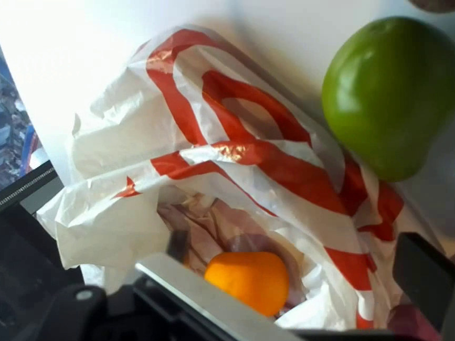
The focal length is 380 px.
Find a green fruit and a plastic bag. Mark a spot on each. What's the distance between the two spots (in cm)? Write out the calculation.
Green fruit: at (392, 88), depth ~ 17.5 cm
Plastic bag: at (189, 130), depth ~ 29.6 cm
Gap across the image ~ 10.2 cm
Depth gap = 29.6 - 17.5 = 12.1 cm
Straight-line distance = sqrt(gap across the image**2 + depth gap**2) = sqrt(10.2**2 + 12.1**2) = 15.8 cm
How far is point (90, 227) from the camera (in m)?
0.307
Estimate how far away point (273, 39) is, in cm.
24.5
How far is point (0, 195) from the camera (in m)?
1.031
